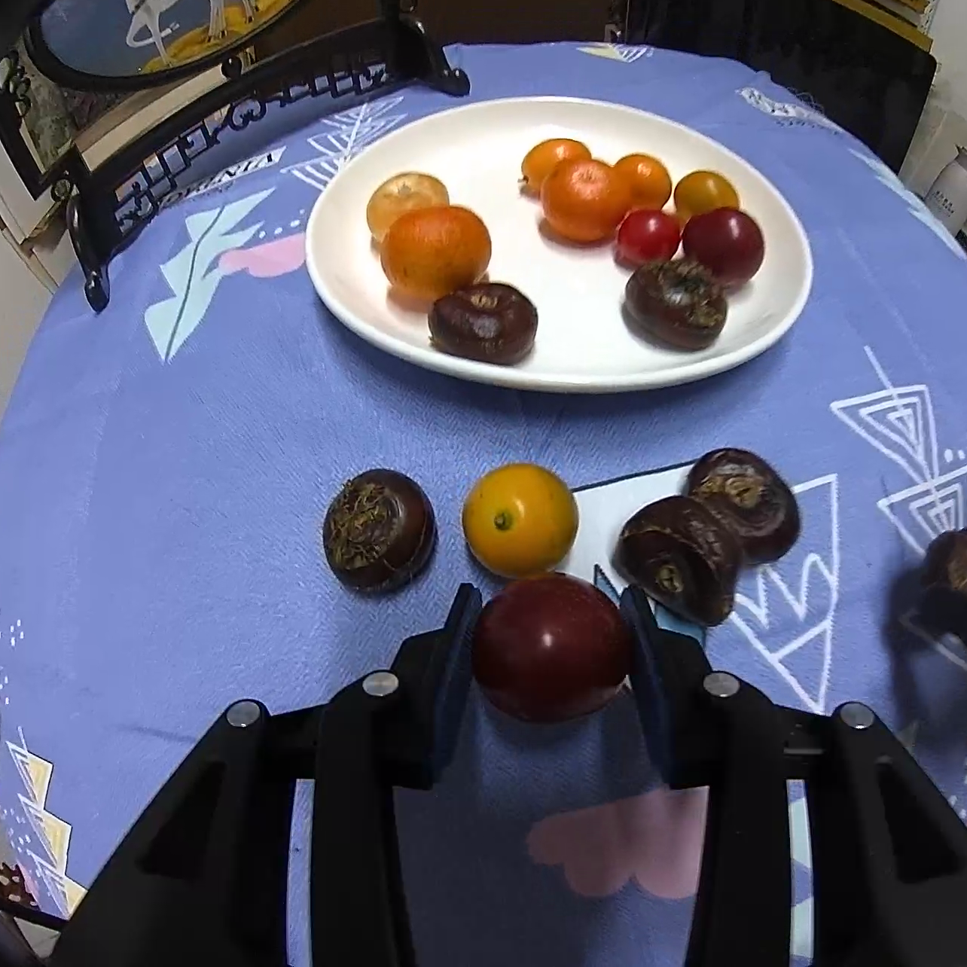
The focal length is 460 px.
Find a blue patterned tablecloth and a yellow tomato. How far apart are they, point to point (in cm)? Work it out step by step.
Blue patterned tablecloth: at (178, 454), depth ≈ 16.9 cm
Yellow tomato: at (519, 519), depth ≈ 13.1 cm
Gap in the image plane ≈ 17.0 cm
Depth gap = 16.9 - 13.1 = 3.8 cm
Straight-line distance = √(gap in the image plane² + depth gap²) = √(17.0² + 3.8²) = 17.4 cm
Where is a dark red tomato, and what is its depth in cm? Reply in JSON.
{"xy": [552, 648], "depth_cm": 9.3}
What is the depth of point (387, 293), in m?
0.190
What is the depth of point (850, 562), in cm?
16.0
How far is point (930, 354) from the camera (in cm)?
20.7
